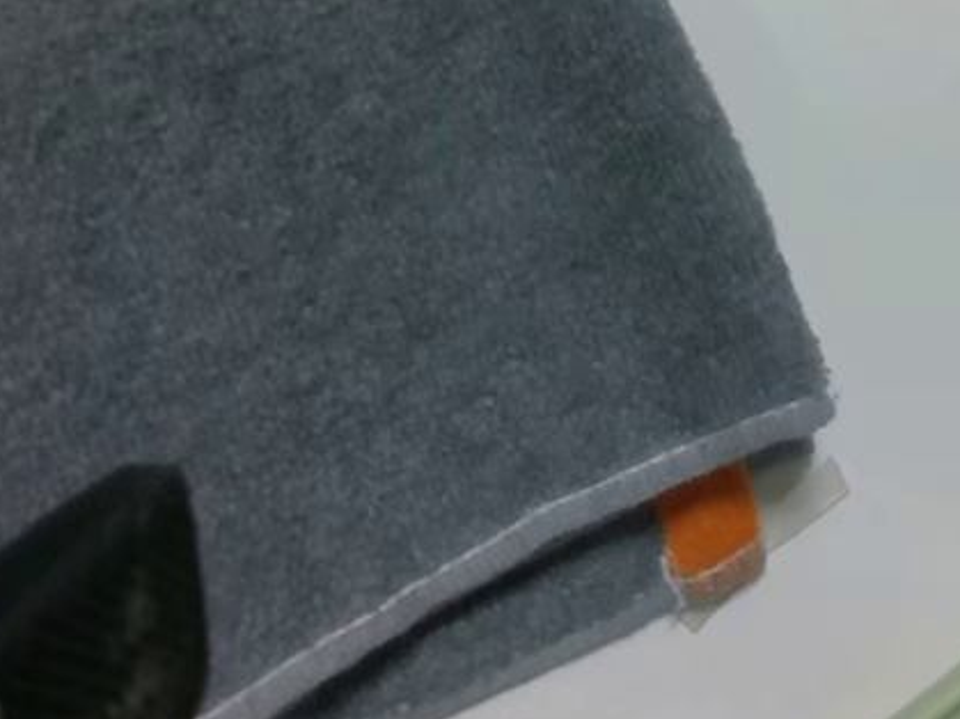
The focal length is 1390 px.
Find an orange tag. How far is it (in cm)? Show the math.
Position in the image: (713, 523)
Edge pixels: (665, 542), (759, 523)
Size in the image = sqrt((759 - 665)^2 + (542 - 523)^2) = 96 px
Actual size ≈ 1.7 cm
Distance = focal length * actual size / size in the image = 1390 * 1.7 / 96 = 24.6 cm
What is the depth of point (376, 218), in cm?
22.7
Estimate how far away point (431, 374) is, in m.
0.23
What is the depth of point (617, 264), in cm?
23.0
